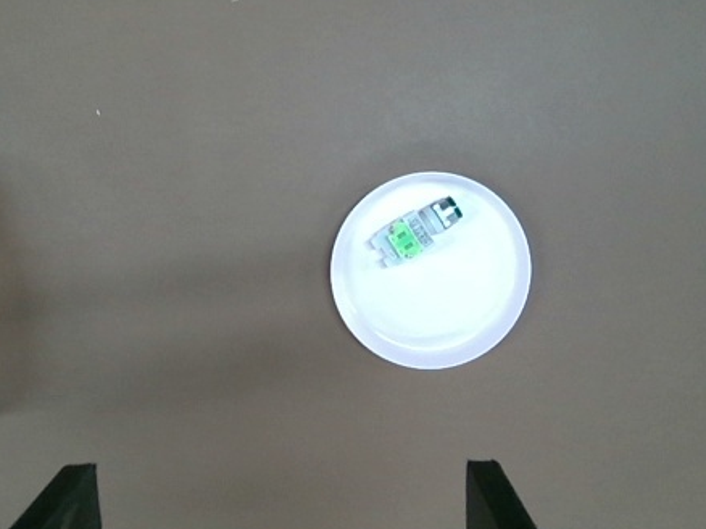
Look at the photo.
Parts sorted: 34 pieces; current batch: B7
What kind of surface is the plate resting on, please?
A plain greyish-brown surface.

How far is the spot at pixel (456, 455) from where the picture was taken (mm)?
623

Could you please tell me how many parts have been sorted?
34 pieces

If I'm looking through this camera, how far away is the spot at pixel (544, 126) (mm)?
579

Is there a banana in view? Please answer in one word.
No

Quick one: depth of the point at (415, 231) (mm)?
563

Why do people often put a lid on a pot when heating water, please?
A lid traps heat, so the water boils faster and uses less energy.

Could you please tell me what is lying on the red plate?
The plate is white, not red.

